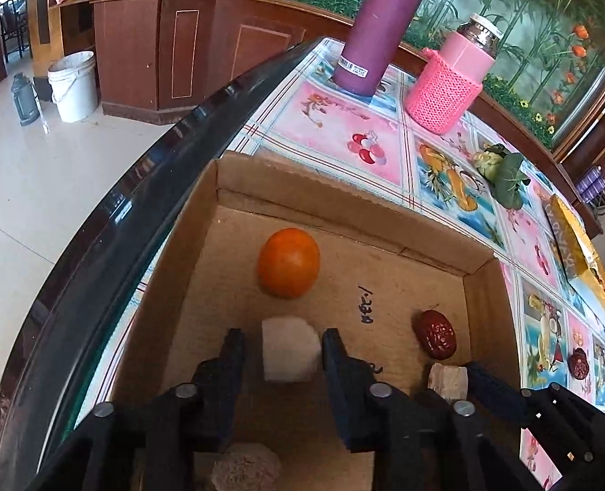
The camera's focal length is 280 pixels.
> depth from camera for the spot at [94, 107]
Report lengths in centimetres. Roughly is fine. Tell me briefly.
The depth of the spot at [94, 107] is 118 centimetres.
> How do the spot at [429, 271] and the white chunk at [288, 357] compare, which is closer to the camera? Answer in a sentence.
Of the spot at [429, 271] and the white chunk at [288, 357], the lower depth value goes to the white chunk at [288, 357].
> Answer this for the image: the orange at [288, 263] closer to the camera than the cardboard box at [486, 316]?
yep
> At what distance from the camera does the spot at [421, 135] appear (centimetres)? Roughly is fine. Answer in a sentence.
The distance between the lens and the spot at [421, 135] is 32 centimetres.
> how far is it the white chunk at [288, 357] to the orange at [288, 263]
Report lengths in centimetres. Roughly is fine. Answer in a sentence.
The real-world distance between the white chunk at [288, 357] and the orange at [288, 263] is approximately 4 centimetres.
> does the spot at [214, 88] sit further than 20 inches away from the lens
yep
